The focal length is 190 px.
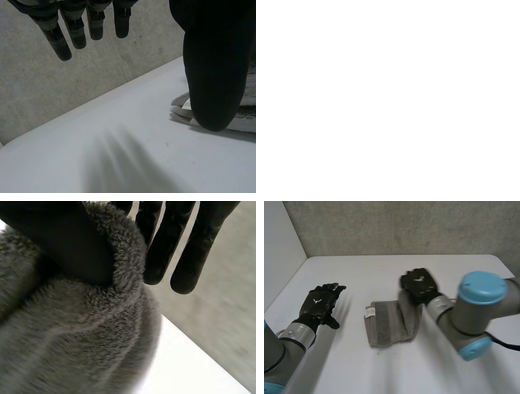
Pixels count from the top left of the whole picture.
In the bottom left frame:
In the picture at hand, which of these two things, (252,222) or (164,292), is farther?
(164,292)

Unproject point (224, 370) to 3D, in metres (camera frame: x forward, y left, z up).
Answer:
(0.546, -0.270, -0.204)

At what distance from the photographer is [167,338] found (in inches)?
20.82

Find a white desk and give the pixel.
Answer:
[197,382]

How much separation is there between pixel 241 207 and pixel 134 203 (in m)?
0.381

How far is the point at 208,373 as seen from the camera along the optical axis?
0.492 m

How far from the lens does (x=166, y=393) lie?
0.378m

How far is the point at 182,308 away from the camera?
24.86 inches

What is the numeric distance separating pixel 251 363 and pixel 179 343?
0.646ft

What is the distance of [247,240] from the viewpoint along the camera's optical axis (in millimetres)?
533

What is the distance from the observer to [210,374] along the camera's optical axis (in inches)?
19.30

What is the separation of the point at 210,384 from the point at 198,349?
0.127 metres

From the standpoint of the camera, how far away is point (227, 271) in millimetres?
560

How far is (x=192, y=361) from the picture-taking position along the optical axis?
19.64 inches

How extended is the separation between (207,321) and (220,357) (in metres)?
0.108

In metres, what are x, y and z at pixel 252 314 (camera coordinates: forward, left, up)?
(0.525, -0.339, -0.046)
